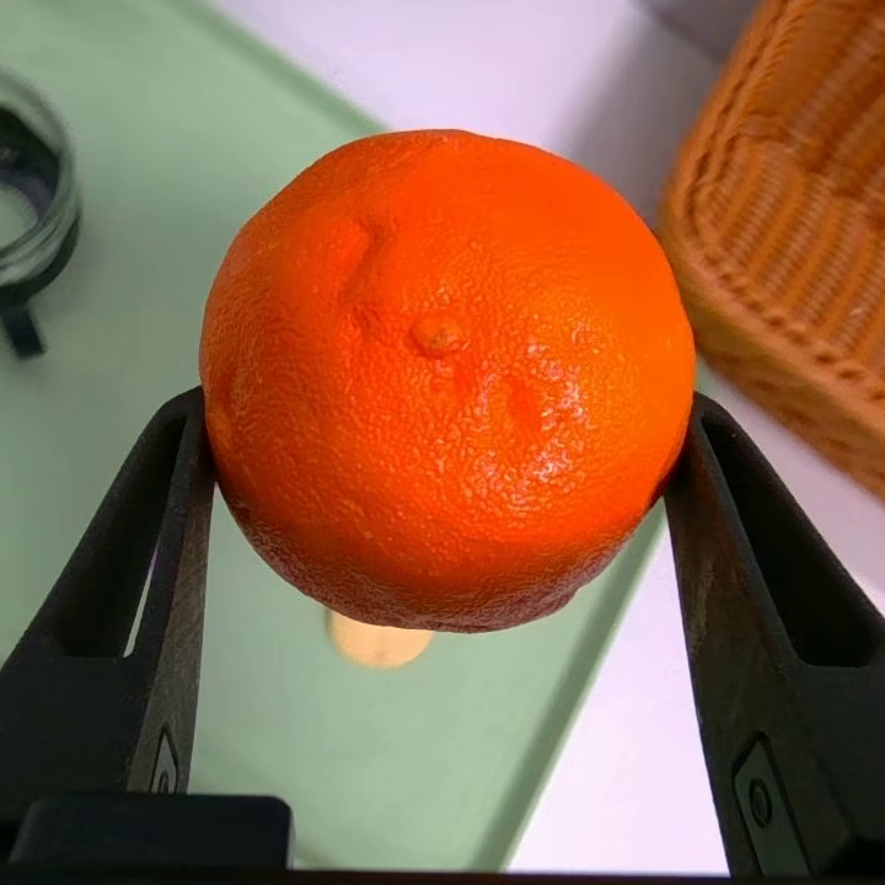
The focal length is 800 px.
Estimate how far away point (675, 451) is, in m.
0.108
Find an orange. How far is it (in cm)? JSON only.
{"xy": [450, 342], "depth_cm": 9.1}
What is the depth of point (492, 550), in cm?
9.5
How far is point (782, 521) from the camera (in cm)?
9.7
